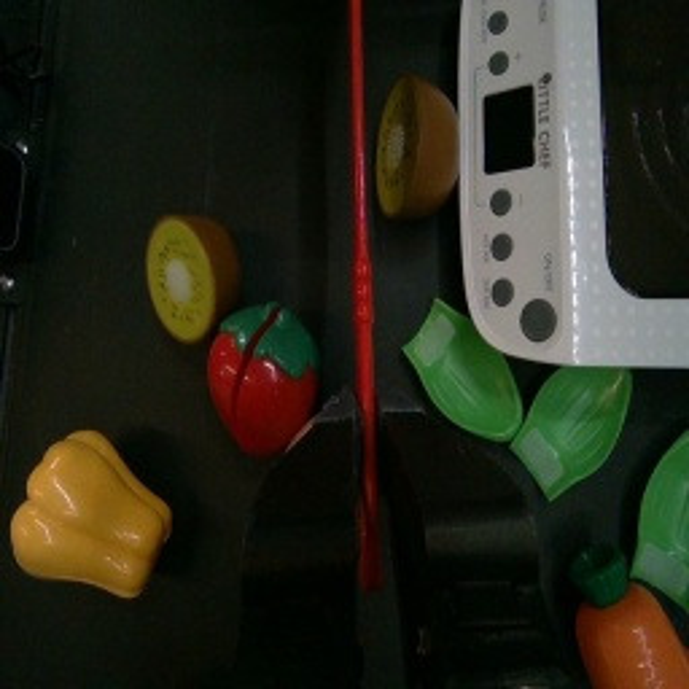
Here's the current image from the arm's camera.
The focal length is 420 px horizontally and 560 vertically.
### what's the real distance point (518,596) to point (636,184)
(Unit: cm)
15.5

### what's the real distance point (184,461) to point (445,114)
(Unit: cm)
17.6

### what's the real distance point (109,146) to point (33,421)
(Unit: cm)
12.4

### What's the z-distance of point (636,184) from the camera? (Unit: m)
0.169

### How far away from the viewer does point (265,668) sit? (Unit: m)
0.065

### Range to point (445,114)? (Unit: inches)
7.3

